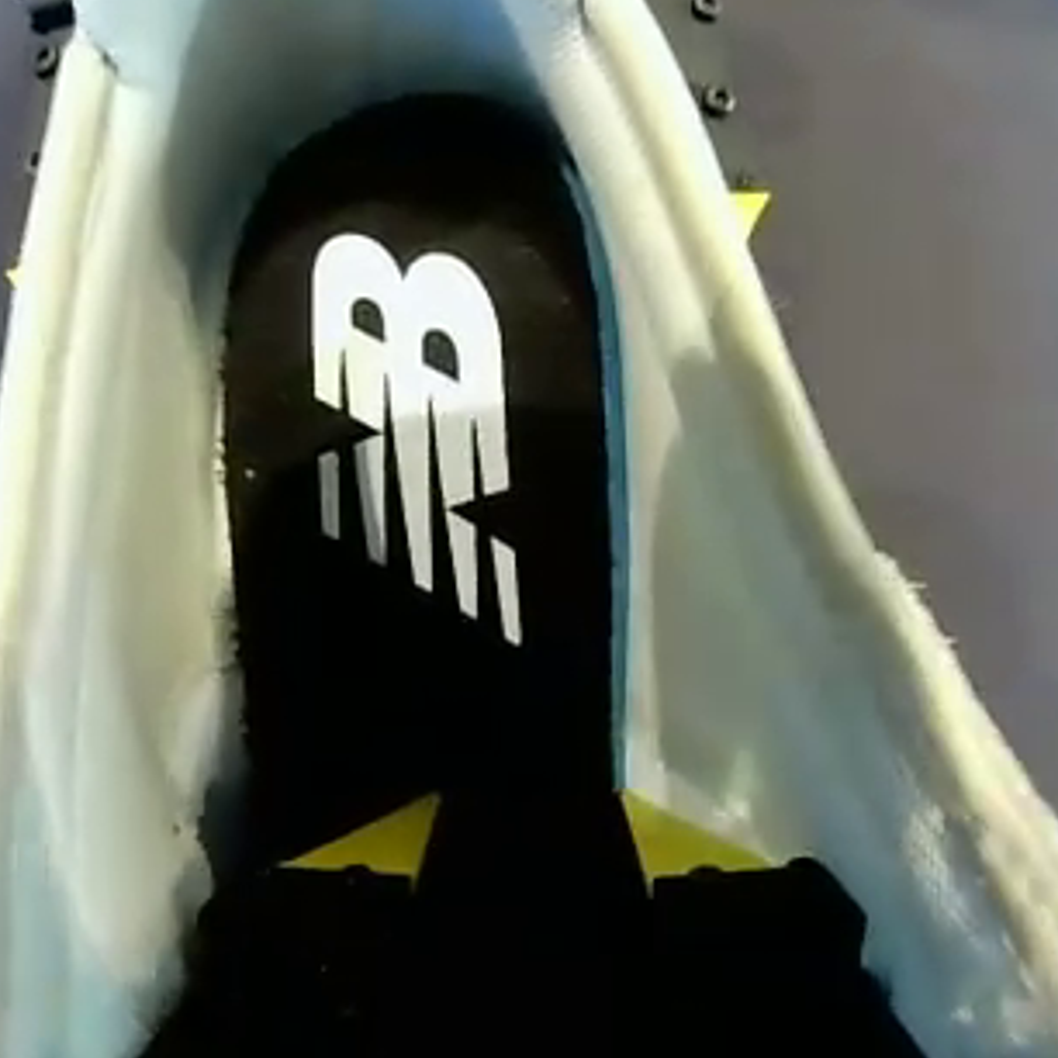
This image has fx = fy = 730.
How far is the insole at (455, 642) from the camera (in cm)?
10.5
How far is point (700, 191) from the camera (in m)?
0.06
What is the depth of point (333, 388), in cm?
9.9
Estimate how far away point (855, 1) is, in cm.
16.3
